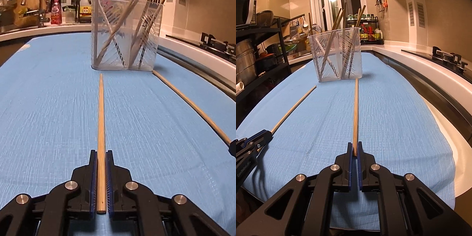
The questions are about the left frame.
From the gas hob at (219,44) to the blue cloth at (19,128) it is 0.813 metres.
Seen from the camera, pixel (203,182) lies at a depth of 0.117 metres.
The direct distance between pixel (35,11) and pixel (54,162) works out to 1.341 metres.
